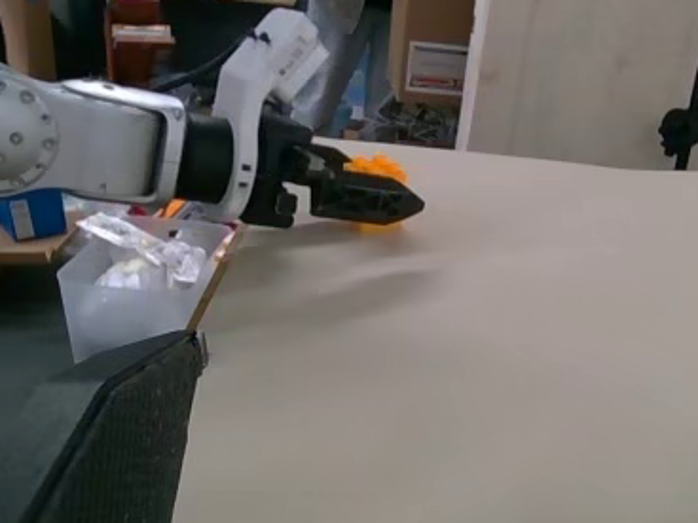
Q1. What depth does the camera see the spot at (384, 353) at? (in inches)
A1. The range from the camera to the spot at (384, 353) is 14 inches.

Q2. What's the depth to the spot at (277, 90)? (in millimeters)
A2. The range from the camera to the spot at (277, 90) is 422 millimeters.

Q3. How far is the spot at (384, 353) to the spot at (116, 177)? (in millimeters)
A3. As the crow flies, the spot at (384, 353) to the spot at (116, 177) is 159 millimeters.

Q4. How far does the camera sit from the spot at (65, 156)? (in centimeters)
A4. The spot at (65, 156) has a depth from the camera of 37 centimeters.

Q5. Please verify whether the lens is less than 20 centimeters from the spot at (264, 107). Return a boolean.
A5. False

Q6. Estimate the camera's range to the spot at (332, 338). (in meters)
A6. Along the camera's viewing axis, the spot at (332, 338) is 0.36 meters out.

